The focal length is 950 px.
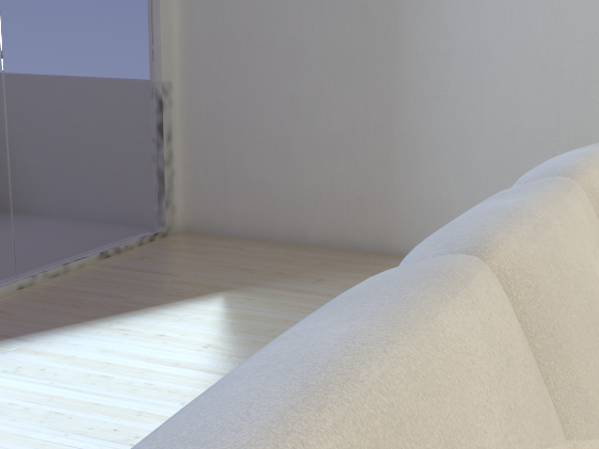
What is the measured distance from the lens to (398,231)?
14.5 feet

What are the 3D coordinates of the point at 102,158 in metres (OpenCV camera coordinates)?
(-0.88, -0.30, 4.39)

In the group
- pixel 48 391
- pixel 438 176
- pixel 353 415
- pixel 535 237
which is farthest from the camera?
pixel 438 176

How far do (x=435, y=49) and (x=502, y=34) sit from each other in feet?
1.03

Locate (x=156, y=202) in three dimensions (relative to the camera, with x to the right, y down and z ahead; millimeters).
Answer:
(-707, -113, 4795)

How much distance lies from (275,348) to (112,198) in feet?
12.4

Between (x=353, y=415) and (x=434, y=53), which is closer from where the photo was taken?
(x=353, y=415)

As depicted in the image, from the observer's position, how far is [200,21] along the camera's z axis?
467cm

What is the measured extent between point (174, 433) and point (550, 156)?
3.60m

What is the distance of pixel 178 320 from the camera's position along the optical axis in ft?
11.6

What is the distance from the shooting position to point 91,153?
431cm

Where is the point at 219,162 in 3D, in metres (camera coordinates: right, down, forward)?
(-0.40, -0.31, 4.78)

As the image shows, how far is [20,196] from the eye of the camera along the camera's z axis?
3941 mm

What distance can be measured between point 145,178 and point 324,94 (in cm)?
98

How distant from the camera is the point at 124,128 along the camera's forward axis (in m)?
4.50

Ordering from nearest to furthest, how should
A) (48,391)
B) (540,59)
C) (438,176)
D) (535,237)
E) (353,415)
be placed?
(353,415)
(535,237)
(48,391)
(540,59)
(438,176)

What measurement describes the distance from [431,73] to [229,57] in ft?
3.39

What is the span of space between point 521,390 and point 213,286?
10.2 ft

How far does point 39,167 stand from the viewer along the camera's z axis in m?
4.03

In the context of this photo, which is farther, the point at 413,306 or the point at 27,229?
the point at 27,229

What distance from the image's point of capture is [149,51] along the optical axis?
462 centimetres

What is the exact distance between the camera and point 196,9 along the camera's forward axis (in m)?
4.67

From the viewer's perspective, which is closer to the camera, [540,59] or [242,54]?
[540,59]
